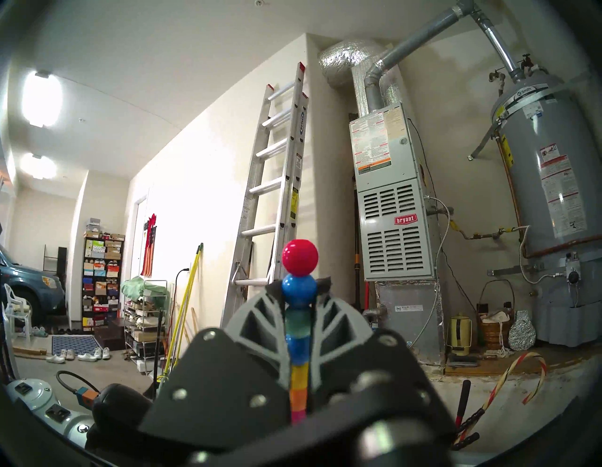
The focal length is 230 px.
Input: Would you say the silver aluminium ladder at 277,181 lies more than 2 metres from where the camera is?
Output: No
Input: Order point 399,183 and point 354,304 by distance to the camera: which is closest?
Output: Point 399,183
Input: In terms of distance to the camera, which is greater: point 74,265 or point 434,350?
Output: Point 74,265
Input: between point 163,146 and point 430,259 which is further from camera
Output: Point 163,146
